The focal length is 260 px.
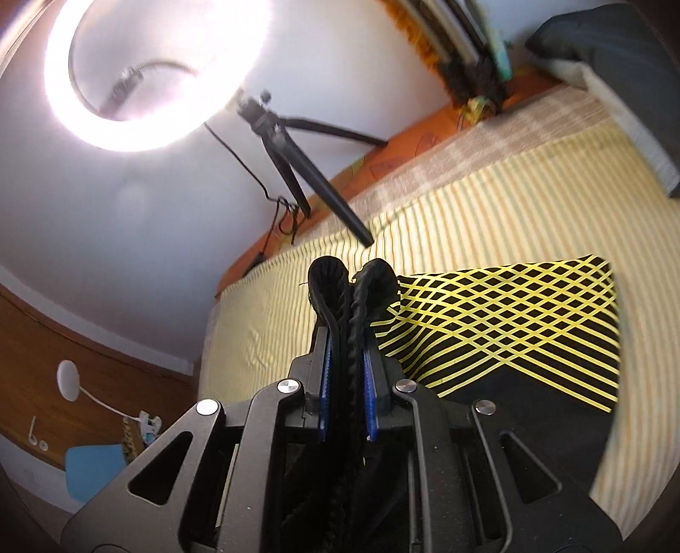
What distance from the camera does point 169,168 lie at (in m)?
0.347

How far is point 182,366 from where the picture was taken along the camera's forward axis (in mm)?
1439

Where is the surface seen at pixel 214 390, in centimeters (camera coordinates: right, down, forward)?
(-23.1, 22.2, 40.4)

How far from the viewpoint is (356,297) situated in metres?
0.119

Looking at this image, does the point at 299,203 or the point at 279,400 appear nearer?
the point at 279,400

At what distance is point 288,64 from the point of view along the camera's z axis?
0.243 meters

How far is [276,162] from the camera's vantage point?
0.987 feet

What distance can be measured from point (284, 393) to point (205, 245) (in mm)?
533

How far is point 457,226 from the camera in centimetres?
21.2

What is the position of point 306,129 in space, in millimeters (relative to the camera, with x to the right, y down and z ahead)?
(-41, -166, 278)

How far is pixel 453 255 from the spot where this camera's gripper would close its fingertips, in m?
0.129

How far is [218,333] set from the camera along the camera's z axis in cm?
47.7

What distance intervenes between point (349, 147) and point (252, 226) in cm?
24.5

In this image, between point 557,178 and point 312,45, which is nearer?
point 557,178

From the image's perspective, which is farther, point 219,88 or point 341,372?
point 219,88

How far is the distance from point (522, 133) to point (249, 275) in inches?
18.09

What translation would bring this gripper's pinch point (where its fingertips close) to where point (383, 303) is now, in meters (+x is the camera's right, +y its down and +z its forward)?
(0.021, -0.020, 0.002)

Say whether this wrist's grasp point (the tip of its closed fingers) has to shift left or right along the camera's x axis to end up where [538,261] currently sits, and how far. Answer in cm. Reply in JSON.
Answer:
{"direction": "right", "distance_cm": 14.1}

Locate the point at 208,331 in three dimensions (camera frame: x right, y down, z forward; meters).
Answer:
(-0.305, 0.141, 0.536)

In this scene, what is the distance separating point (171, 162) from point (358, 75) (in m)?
0.316

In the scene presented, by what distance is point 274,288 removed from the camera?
1.226 feet

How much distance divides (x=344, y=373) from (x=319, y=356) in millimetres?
13

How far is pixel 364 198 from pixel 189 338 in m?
1.145

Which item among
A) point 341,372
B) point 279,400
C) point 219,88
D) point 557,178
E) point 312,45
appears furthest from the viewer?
point 312,45

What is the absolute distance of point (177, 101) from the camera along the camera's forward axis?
18.8 centimetres

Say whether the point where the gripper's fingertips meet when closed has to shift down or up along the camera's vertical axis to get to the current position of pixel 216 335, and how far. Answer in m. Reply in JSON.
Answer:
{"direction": "down", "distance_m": 0.099}

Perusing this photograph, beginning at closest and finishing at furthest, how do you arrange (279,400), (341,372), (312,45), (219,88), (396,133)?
(279,400) < (341,372) < (219,88) < (312,45) < (396,133)
